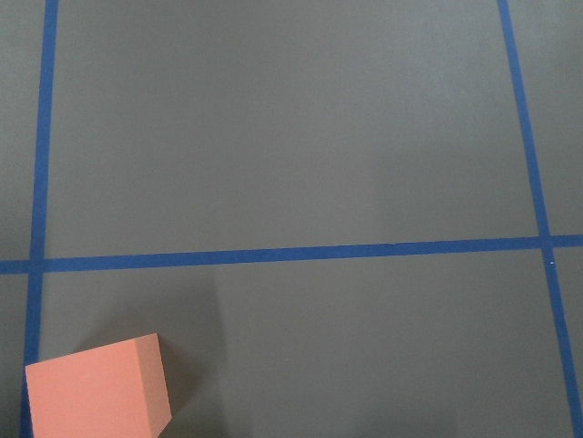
Where along the depth axis is the spot at pixel (576, 95), counting from the camera, in centimetres? -> 38.6
When you look at this photo, can you tell me which of the two, the spot at pixel (382, 68) or the spot at pixel (173, 357), is positioned farther away from the camera that took it? -> spot at pixel (382, 68)
What's the range from the camera to the spot at pixel (324, 204), in centimetres? -> 34.2
Taking depth into account, what's the distance between the spot at pixel (272, 171) and the spot at pixel (173, 357), in centimetres? -> 16.0
Compute the norm of the vector from the spot at pixel (54, 326) to the spot at pixel (198, 344). I need it in centimetres. -> 10.3
Tell me the distance from the viewpoint to the spot at pixel (272, 171). I need it in centimetres. -> 34.3
Please tell me the depth of the spot at pixel (54, 326) as seen from the camera. I need it in centimetres. -> 30.4
So how far away from us is the spot at pixel (198, 344) in this picture, in centimetres? -> 31.2
